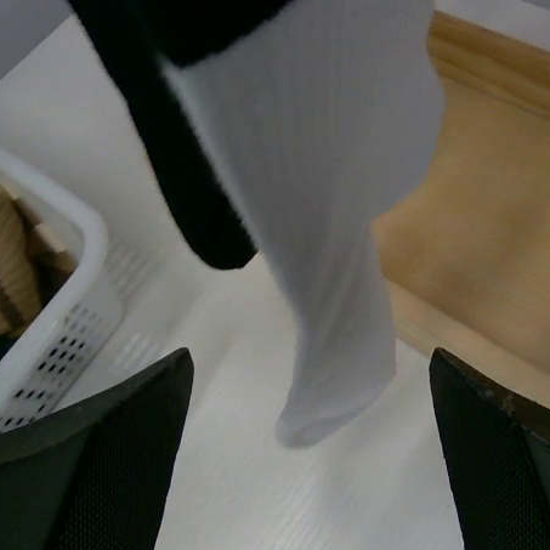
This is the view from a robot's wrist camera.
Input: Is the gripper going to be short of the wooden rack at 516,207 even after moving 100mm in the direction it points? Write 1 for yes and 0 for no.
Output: 1
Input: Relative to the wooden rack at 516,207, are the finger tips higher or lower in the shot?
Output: In the shot, the finger tips appear lower than the wooden rack at 516,207.
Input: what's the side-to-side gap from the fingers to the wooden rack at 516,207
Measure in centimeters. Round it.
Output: My estimate is 15cm to the right.
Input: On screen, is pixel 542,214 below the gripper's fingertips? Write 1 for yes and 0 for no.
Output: 0.
